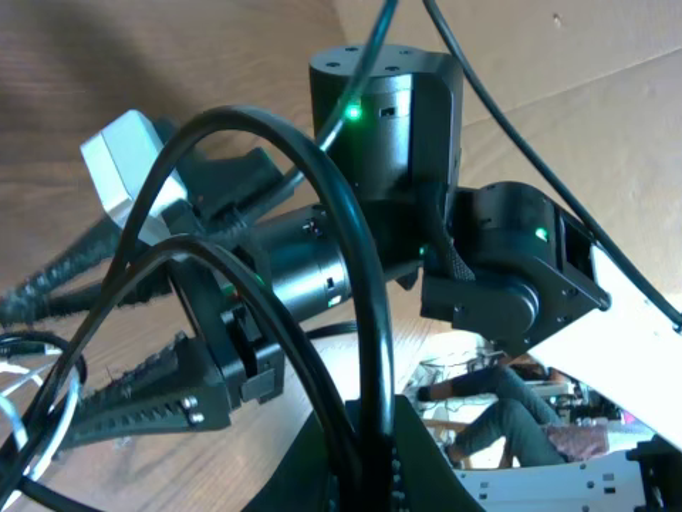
dist the point at [219, 347] to the point at [472, 305] (inches) ... 4.4
depth of the point at [384, 189] (inches) ... 8.4
the point at [279, 400] camera range (inches) ... 21.2
measured depth of the point at [472, 305] (inches) ... 8.3
